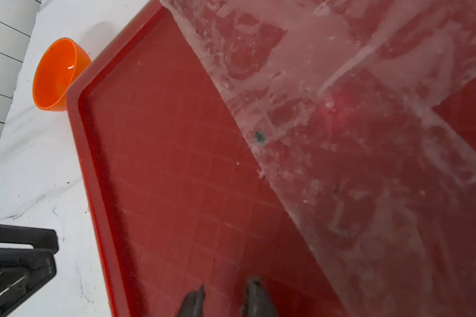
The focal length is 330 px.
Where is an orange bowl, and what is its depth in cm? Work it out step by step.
Position in the image: (64, 60)
Endpoints: (40, 108), (75, 42)
Size in pixels = sqrt((75 - 40)^2 + (108 - 42)^2) = 75 px
Actual size ≈ 11.2 cm
Distance = focal length * actual size / size in pixels = 330 * 11.2 / 75 = 49.3 cm
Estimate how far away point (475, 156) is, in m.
0.08
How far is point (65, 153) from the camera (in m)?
0.51
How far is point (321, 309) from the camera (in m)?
0.09
